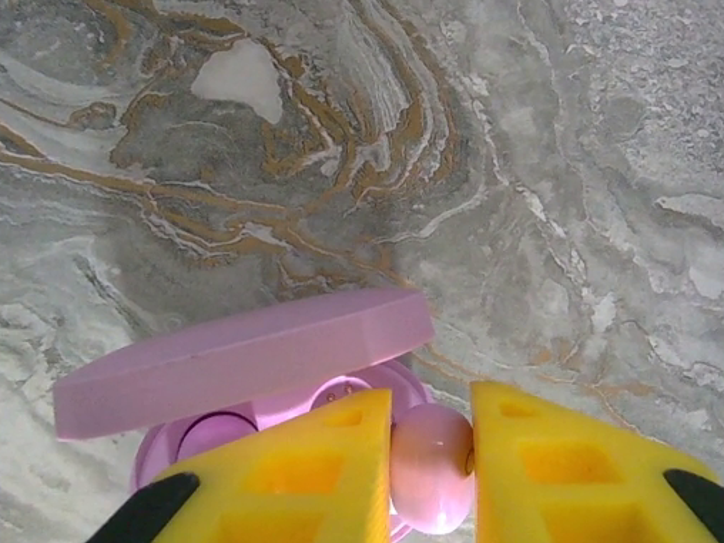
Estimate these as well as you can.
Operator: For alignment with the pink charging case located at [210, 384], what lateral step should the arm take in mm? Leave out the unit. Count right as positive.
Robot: -29
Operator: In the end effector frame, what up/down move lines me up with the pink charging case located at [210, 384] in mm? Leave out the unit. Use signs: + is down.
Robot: -20
